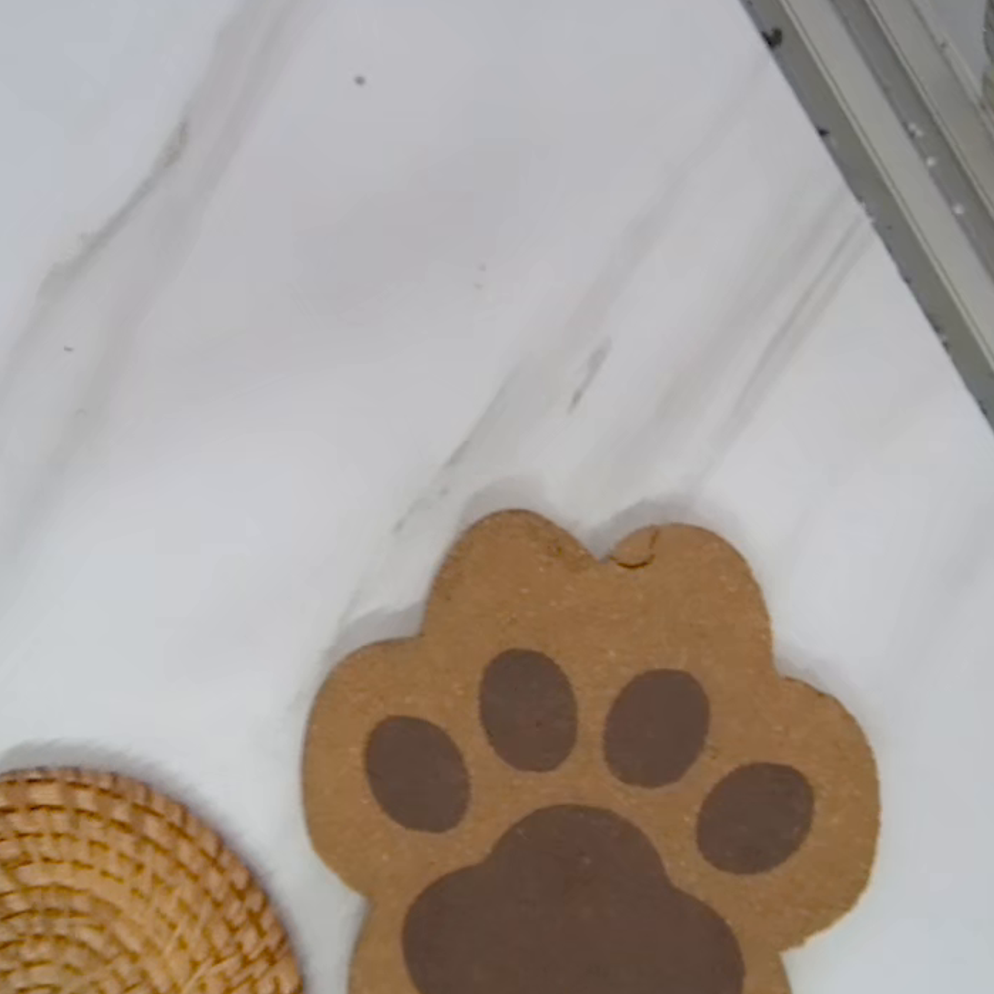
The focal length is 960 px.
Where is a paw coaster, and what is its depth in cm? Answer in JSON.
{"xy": [593, 802], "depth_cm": 19.7}
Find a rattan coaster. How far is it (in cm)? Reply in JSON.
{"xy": [53, 963], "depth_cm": 20.2}
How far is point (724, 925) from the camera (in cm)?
19.3
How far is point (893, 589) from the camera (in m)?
0.20
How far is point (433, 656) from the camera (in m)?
0.20
